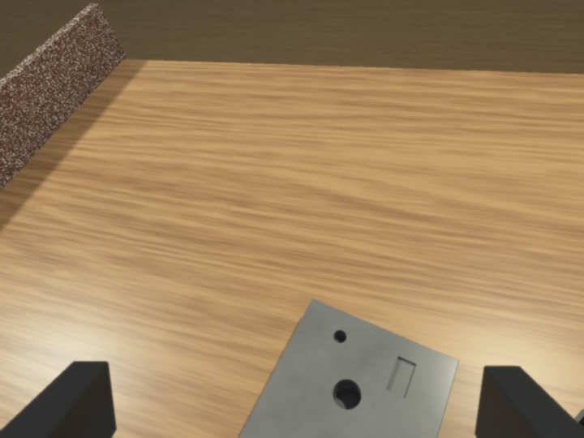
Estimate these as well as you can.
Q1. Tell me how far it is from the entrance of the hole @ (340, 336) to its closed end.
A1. 15 mm

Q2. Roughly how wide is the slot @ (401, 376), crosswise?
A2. 16 mm

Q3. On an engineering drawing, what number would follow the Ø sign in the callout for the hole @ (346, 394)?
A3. 24 mm

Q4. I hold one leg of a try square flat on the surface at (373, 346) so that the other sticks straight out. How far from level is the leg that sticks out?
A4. 90 degrees

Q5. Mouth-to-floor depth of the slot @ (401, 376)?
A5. 3 mm

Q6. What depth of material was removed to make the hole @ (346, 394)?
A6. 32 mm

